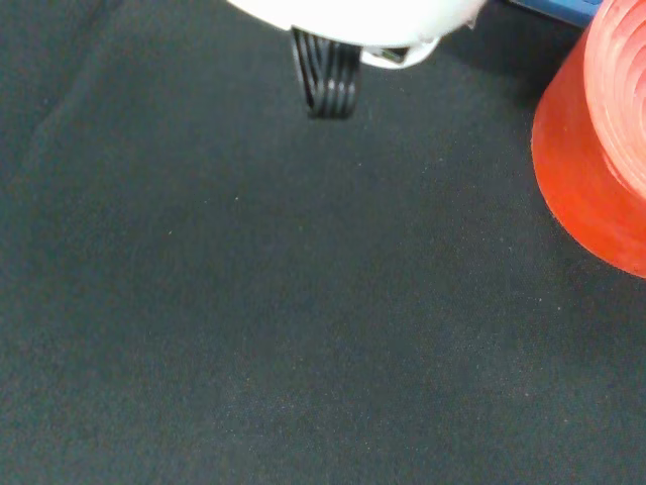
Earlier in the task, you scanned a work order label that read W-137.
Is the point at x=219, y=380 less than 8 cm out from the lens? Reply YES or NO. NO
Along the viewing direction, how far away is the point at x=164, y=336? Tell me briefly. In this image, the depth of the point at x=164, y=336 is roughly 21 cm.
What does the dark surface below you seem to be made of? It seems to be made of fabric.
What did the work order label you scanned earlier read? The work order label read W-137.
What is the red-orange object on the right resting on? A dark cloth-like surface
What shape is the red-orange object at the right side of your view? Round, like a cylinder or roll
